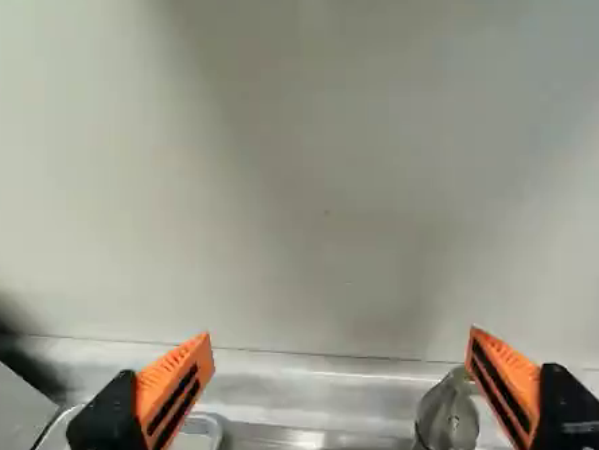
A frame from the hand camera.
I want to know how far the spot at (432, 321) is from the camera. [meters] 0.310 meters
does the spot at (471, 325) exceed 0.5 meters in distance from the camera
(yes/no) no
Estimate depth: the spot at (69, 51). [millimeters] 234 millimeters
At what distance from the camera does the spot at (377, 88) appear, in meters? 0.205 meters
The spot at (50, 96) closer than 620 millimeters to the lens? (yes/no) yes
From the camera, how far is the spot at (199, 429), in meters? 0.404 meters
